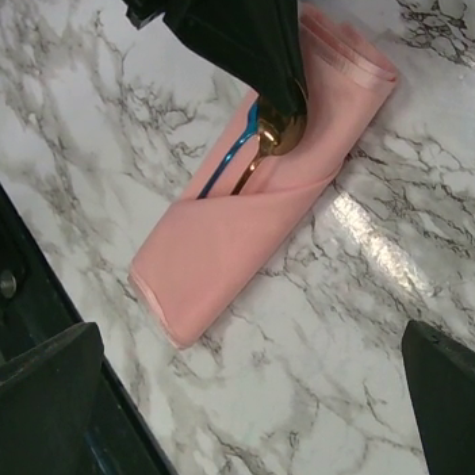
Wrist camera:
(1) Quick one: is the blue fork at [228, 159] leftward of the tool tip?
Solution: Yes
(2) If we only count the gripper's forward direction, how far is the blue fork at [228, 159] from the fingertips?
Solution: Around 213 millimetres to go.
